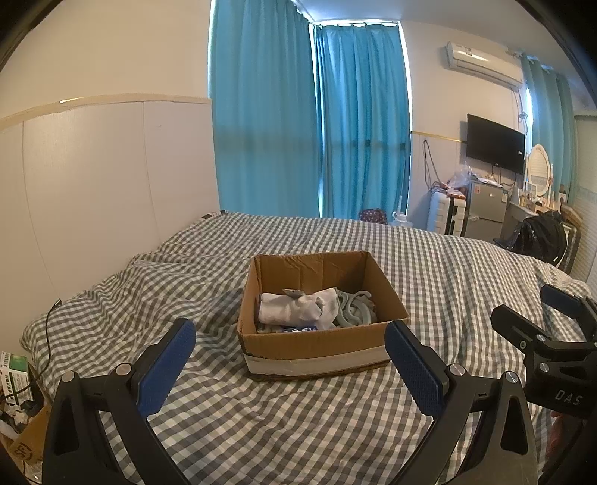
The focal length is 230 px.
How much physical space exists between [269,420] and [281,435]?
0.03 meters

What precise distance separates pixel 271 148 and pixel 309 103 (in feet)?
2.87

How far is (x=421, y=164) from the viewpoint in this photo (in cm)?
182.0

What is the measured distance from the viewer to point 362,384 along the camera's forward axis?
279 millimetres

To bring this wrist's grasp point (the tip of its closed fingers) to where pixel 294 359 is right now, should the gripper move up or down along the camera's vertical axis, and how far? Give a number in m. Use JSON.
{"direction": "down", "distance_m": 0.094}

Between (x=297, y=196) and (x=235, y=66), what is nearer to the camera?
(x=235, y=66)

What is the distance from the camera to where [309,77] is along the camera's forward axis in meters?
1.68

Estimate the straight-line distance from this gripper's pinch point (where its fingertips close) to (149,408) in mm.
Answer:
92

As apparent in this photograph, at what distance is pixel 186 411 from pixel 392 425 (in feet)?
0.81

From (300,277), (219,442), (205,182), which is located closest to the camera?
(219,442)

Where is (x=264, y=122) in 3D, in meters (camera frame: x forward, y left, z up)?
(1.211, 0.150, 0.796)

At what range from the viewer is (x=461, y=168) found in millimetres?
1614

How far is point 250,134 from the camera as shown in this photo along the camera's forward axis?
1.13 m

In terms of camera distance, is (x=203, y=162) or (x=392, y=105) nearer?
(x=203, y=162)

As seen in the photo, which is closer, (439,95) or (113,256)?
(113,256)

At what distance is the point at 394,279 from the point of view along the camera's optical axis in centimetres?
47.8

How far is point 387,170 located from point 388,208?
0.40m

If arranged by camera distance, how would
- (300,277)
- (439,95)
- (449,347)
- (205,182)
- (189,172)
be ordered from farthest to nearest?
(439,95), (205,182), (189,172), (300,277), (449,347)

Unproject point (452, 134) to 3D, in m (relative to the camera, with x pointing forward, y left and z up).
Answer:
(1.542, -1.539, 1.133)

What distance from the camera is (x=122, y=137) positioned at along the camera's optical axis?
1.460 ft

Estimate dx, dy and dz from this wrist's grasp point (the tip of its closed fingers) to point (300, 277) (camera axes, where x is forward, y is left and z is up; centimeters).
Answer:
(29.2, -2.1, -0.6)

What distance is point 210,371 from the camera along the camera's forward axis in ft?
0.94

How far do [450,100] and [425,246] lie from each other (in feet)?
6.61

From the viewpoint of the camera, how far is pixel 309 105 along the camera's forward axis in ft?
5.81

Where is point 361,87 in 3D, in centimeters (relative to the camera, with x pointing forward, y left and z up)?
(177.7, -72.1, 168.2)

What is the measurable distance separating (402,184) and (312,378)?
2262 mm

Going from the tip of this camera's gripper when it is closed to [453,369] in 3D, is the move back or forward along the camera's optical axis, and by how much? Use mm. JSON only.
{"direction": "back", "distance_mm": 71}
